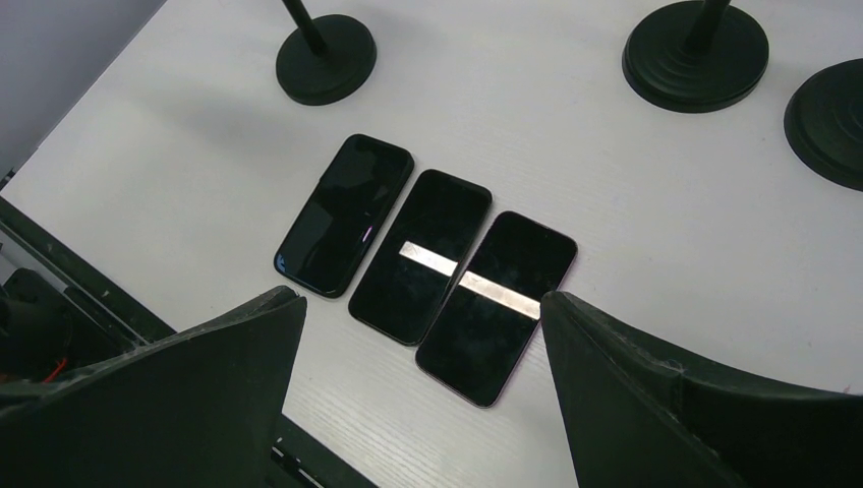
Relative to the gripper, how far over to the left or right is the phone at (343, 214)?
Left by 74mm.
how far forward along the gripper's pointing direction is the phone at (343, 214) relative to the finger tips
191mm.
